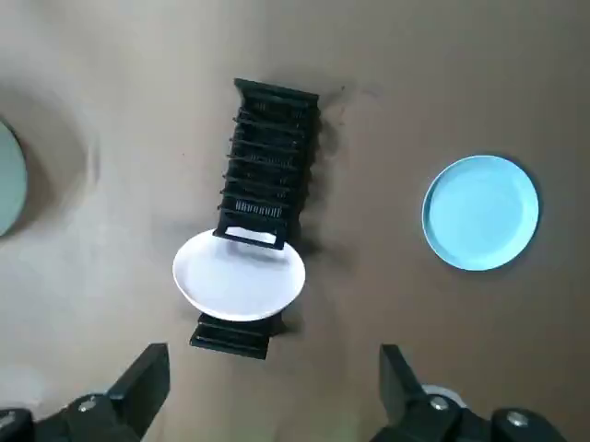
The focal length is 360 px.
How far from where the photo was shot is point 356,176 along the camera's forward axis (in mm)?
579

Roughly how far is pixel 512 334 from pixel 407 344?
18.1cm

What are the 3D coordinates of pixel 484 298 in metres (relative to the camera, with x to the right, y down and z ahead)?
(0.320, 0.130, 0.602)

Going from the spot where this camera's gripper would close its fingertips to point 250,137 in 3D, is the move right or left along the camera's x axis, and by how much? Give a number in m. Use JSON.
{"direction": "left", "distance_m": 0.062}

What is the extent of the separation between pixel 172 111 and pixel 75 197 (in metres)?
0.219

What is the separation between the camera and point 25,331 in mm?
622

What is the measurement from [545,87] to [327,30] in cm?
35.3

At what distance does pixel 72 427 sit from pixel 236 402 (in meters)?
0.615

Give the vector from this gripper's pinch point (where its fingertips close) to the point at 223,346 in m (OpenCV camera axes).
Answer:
(-0.102, 0.135, 0.387)

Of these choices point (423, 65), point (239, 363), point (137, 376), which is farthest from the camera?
point (239, 363)

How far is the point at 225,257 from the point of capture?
0.545 meters

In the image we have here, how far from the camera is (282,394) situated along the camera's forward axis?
63.1 centimetres

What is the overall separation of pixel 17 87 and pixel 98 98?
0.427 ft

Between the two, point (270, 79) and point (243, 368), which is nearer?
point (270, 79)

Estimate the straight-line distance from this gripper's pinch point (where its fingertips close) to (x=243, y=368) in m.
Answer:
0.519

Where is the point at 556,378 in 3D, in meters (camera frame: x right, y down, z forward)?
(0.455, 0.274, 0.619)

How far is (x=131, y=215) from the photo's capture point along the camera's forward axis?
59.3 centimetres

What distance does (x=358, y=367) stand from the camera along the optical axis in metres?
0.623

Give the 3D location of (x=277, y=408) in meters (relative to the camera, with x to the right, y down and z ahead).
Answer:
(-0.034, 0.333, 0.635)

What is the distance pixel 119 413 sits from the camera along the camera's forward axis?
101 mm

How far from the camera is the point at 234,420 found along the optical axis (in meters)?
0.639

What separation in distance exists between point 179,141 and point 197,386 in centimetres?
42.7

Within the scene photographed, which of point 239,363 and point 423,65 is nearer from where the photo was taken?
point 423,65

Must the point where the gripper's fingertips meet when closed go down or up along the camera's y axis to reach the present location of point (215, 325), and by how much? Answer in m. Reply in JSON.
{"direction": "down", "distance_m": 0.104}

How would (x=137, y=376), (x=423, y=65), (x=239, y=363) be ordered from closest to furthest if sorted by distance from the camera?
(x=137, y=376) < (x=423, y=65) < (x=239, y=363)

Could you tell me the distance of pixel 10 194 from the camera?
21.64 inches

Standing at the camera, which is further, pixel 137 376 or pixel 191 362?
pixel 191 362
